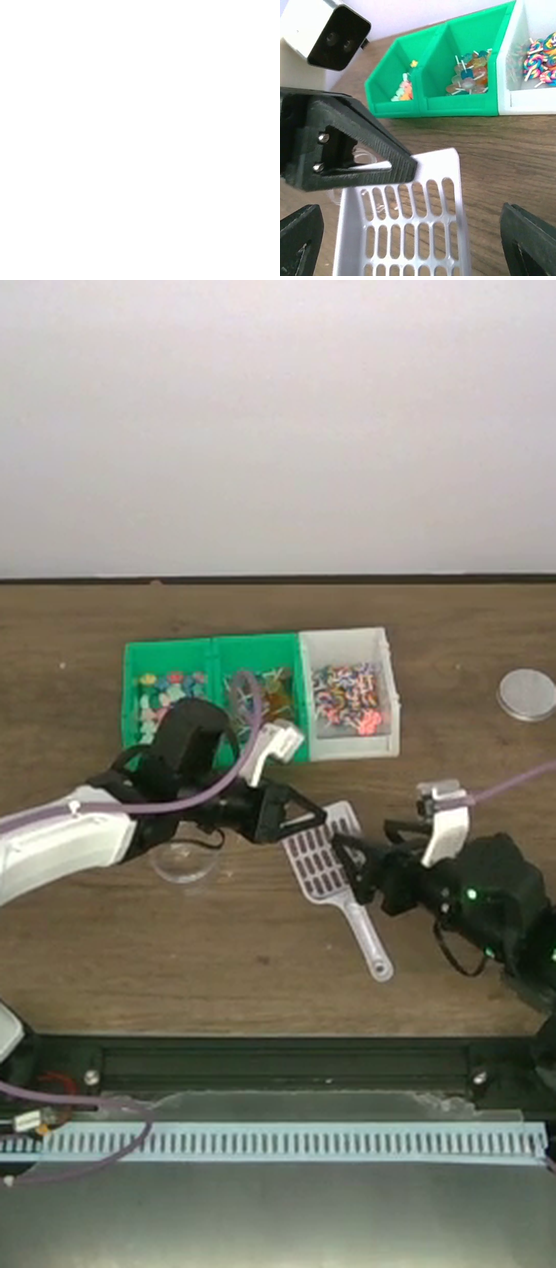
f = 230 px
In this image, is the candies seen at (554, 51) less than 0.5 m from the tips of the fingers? Yes.
